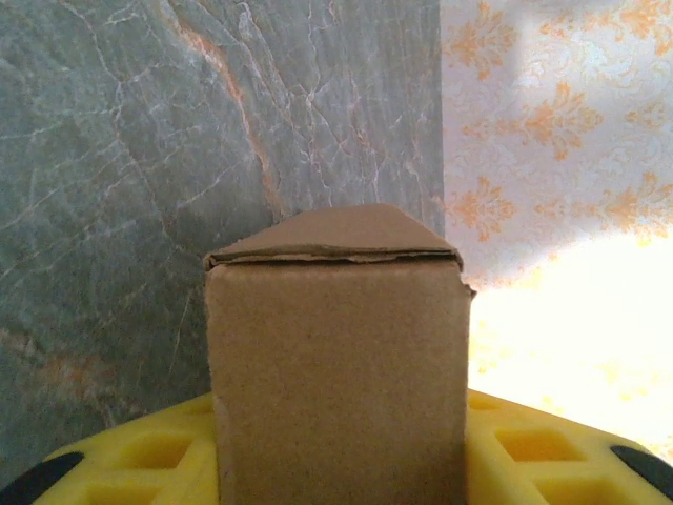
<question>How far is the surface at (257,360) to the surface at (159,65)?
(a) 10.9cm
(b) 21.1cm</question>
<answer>a</answer>
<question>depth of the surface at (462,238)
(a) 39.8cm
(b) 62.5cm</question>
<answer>a</answer>
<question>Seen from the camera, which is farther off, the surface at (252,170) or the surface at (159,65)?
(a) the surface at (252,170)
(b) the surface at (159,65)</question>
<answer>a</answer>
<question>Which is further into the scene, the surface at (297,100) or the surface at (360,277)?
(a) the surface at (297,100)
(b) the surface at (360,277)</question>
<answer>a</answer>
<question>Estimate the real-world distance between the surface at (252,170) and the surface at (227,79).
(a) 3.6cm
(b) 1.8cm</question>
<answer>a</answer>
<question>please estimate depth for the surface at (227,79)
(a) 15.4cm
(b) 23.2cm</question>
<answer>a</answer>
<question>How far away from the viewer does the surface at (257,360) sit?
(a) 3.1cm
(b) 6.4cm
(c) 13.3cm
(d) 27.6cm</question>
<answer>b</answer>
